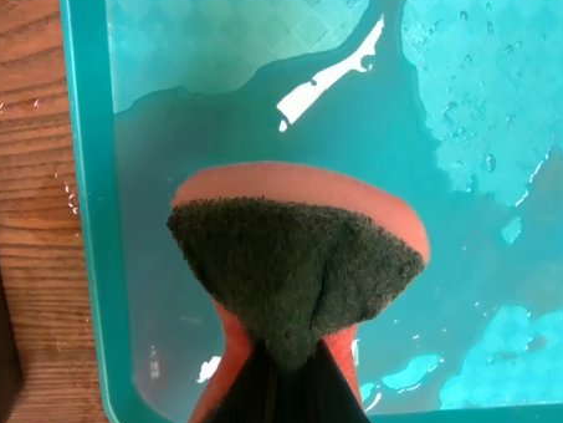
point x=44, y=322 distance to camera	21.6 cm
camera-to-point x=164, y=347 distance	22.4 cm
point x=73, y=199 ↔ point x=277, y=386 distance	16.6 cm
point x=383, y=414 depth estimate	24.7 cm
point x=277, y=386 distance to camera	7.9 cm
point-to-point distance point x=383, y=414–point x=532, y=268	12.6 cm
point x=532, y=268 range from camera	23.0 cm
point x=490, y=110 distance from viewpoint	20.6 cm
